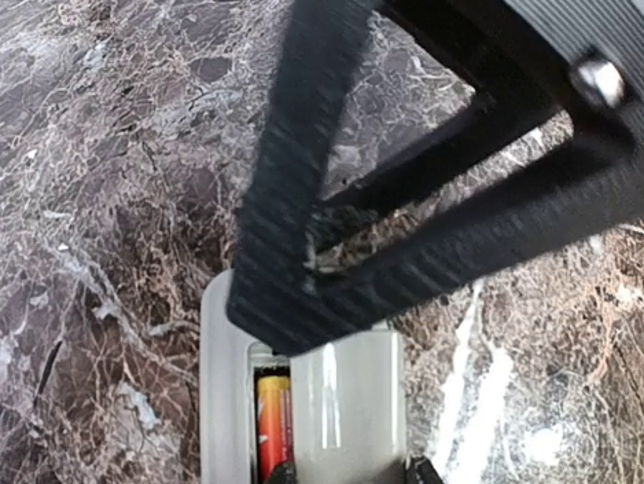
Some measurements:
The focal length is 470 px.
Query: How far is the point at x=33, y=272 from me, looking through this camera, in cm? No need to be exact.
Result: Approx. 13 cm.
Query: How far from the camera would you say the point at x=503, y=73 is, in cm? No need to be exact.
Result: Approx. 9 cm.
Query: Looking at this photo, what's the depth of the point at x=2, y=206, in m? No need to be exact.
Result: Approx. 0.14 m.
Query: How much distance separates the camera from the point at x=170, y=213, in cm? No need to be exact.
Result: Approx. 15 cm.
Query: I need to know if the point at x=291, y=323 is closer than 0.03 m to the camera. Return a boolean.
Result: False
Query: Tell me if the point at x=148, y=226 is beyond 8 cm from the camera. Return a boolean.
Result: True
